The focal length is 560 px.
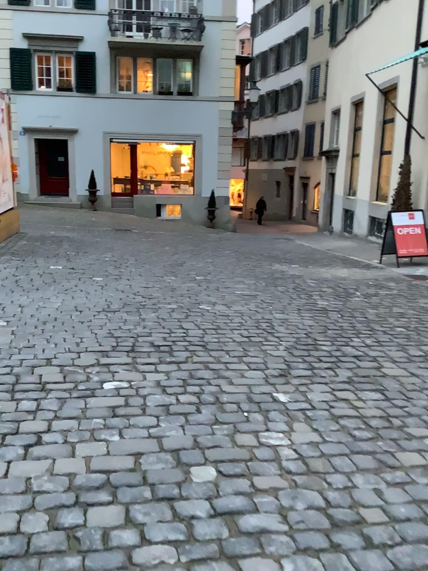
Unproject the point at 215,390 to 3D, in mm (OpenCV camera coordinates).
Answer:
(11, 641, 3433)

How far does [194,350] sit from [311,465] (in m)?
1.70

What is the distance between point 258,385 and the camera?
3.56 metres

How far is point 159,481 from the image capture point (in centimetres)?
238

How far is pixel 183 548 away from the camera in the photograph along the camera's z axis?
1965 millimetres

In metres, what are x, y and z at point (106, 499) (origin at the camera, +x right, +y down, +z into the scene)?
(-0.42, 0.85, 2.22)

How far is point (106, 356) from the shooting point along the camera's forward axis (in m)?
3.90

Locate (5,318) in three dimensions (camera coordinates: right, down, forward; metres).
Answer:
(-1.71, 0.27, 4.59)

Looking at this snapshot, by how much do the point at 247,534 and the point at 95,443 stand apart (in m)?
0.93

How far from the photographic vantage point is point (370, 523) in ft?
7.11

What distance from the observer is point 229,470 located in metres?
2.50

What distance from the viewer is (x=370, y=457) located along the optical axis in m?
2.70

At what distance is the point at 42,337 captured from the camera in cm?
418

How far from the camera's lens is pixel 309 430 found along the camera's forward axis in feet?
9.67

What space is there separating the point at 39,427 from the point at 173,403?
2.49 ft
